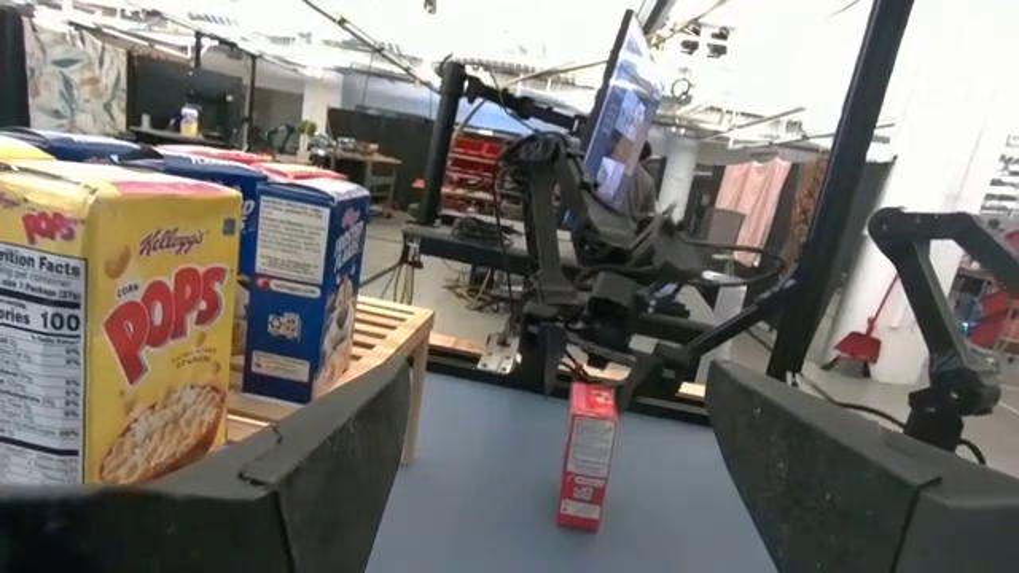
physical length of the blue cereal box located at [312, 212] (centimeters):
12
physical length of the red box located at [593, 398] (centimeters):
13
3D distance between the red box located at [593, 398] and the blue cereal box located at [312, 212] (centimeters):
32
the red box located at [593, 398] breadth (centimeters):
4
